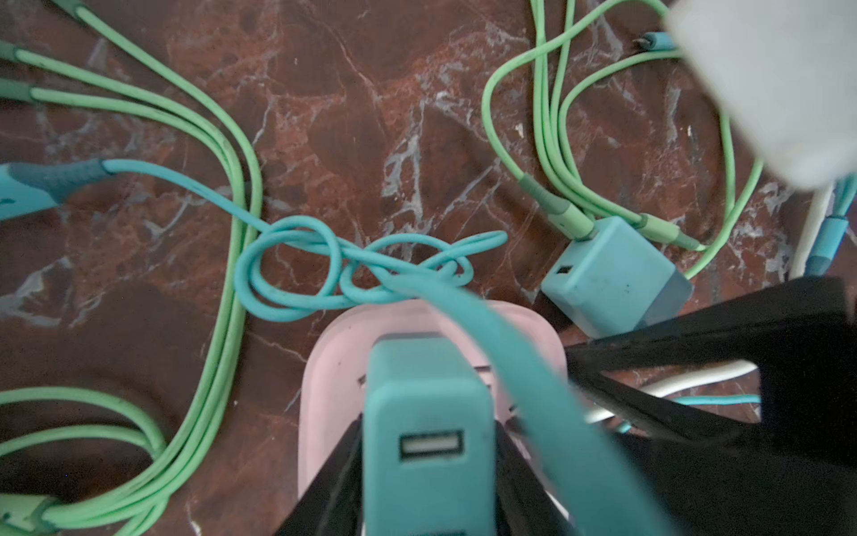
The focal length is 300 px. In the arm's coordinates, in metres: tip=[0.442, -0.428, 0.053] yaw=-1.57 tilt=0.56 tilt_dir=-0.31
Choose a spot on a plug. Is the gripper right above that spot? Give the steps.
Plug: at (617, 287)
Where the gripper would land: (423, 440)
Error right in the image ≈ 0.083 m
Error up in the image ≈ 0.044 m
Image right, in the arm's axes = (cos(yaw), sin(yaw)) = (cos(-1.57), sin(-1.57)) = (0.001, -1.000)
Image up, in the arm's axes = (-sin(yaw), cos(yaw)) = (1.000, 0.001)
Move = error right × image right + error up × image up = 0.083 × (0.001, -1.000) + 0.044 × (1.000, 0.001) = (0.044, -0.083) m
New position = tip + move = (0.442, -0.428) + (0.044, -0.083) = (0.486, -0.511) m
Distance to move = √(0.044² + (-0.083)²) = 0.094 m
Lined up (within 0.02 m)? 0.094 ≥ 0.02, so no
